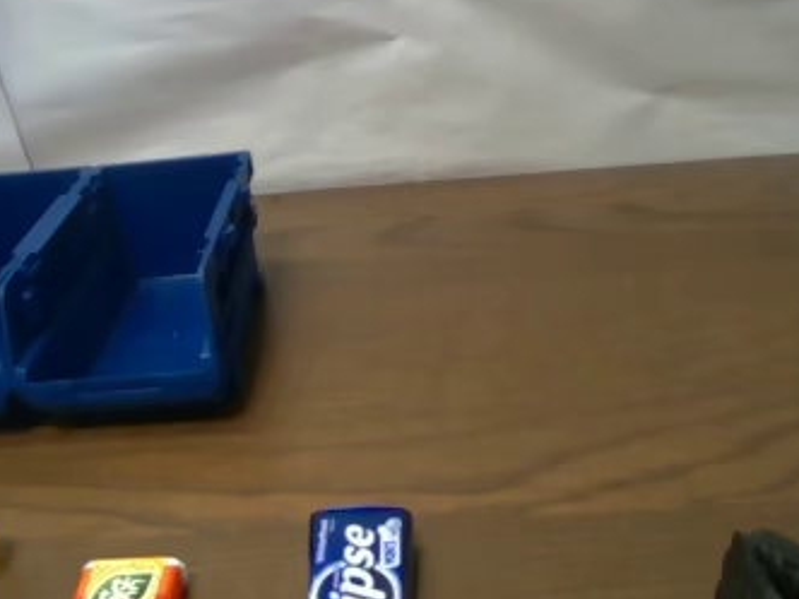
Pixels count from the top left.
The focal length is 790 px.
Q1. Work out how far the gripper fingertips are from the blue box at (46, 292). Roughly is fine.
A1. Roughly 13 in.

